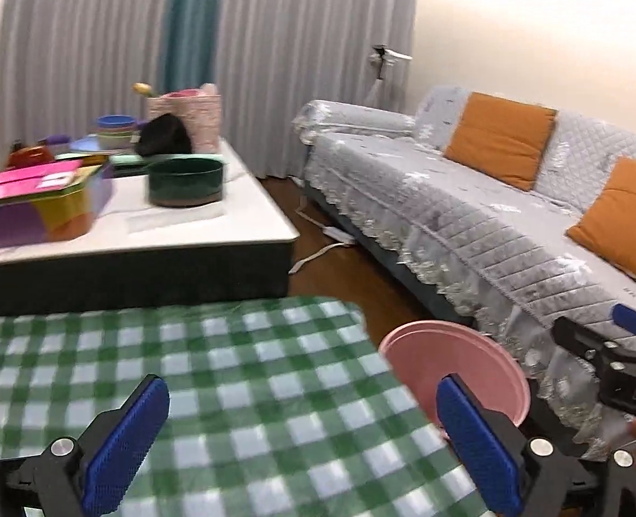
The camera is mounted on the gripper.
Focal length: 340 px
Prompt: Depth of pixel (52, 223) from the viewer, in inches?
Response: 13.8

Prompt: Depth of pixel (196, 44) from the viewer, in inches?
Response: 66.7

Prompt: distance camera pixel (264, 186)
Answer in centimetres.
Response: 218.5

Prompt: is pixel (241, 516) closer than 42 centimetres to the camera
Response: yep

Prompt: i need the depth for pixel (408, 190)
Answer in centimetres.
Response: 104.8

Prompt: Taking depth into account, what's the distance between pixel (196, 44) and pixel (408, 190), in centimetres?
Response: 165.7

